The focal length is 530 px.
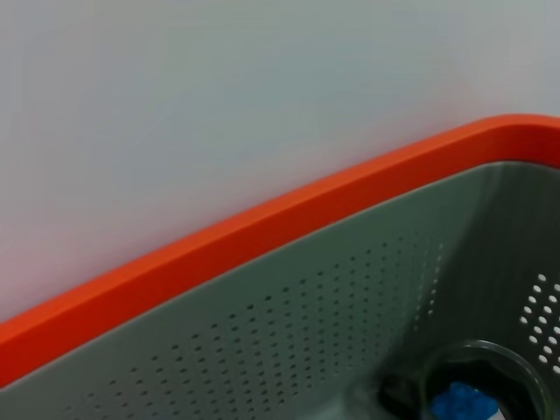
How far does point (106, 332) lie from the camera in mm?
219

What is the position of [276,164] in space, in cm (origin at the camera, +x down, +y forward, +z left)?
(-2.3, 24.5, -0.1)

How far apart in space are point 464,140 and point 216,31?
0.137 meters

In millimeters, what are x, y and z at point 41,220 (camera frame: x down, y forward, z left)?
(3, 204, 88)

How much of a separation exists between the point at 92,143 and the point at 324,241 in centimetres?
11.7

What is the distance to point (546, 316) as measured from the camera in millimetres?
316

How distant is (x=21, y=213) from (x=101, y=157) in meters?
0.036

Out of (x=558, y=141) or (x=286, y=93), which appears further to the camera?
(x=558, y=141)

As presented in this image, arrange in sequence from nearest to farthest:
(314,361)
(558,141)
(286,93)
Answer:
1. (286,93)
2. (558,141)
3. (314,361)

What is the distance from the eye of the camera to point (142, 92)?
19.6 centimetres

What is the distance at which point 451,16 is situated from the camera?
255 mm

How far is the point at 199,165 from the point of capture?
0.225 meters

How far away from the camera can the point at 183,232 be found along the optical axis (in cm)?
23.9

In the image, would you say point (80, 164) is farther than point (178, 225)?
No

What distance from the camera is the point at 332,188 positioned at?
0.796ft

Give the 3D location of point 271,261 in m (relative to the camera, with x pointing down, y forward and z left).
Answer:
(0.022, 0.248, 0.001)

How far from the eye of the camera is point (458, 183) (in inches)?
11.00

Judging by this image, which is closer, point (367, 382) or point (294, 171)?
point (294, 171)

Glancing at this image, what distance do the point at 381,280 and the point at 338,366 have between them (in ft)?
0.228

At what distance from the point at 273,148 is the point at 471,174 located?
4.35 inches

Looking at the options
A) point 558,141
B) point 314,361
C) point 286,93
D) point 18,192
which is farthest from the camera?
point 314,361

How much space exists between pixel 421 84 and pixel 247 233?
11.9cm

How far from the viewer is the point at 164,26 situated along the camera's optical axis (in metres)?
0.187
